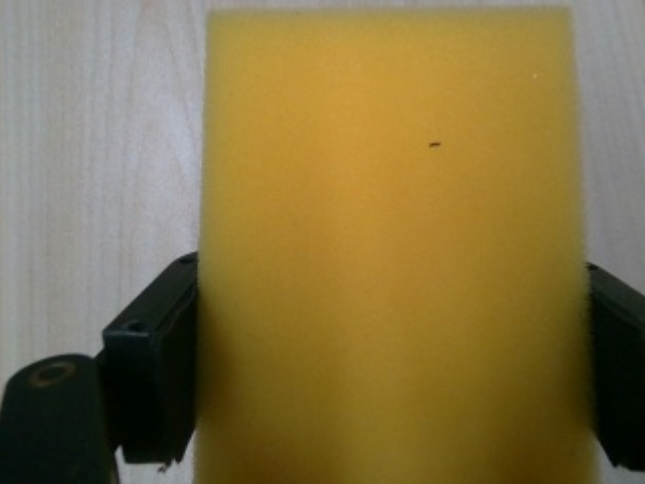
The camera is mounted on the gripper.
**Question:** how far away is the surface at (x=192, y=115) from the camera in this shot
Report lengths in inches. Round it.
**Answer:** 5 inches

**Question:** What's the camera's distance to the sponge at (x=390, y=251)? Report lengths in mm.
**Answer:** 73 millimeters

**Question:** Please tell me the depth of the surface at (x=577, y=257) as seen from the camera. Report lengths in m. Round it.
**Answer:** 0.07 meters

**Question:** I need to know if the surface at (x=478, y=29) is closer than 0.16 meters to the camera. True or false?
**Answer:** true

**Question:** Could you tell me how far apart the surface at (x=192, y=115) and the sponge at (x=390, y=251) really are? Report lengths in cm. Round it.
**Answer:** 9 centimeters

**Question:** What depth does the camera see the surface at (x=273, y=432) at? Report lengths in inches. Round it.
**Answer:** 3 inches

